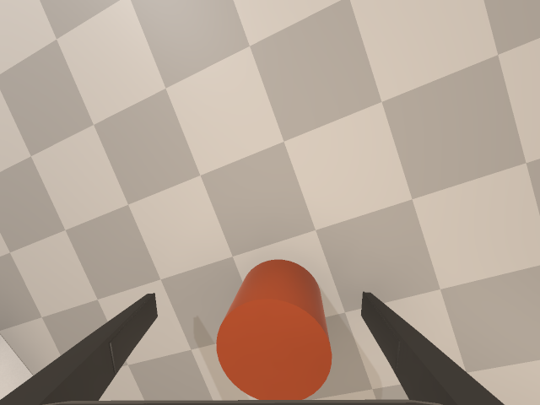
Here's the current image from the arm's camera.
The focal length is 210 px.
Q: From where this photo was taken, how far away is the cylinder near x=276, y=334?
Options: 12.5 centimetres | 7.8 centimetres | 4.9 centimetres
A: 7.8 centimetres
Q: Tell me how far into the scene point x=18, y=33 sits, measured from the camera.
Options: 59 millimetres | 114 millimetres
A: 114 millimetres
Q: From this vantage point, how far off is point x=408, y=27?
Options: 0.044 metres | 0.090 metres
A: 0.090 metres
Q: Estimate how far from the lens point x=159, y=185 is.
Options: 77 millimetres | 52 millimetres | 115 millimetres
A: 115 millimetres
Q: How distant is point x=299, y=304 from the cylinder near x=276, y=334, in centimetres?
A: 1.5 centimetres.
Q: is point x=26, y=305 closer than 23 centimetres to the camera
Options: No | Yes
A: Yes
